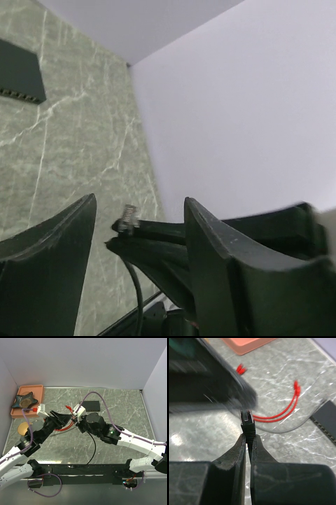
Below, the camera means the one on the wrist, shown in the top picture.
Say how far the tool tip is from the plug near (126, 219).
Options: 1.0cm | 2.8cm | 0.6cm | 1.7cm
2.8cm
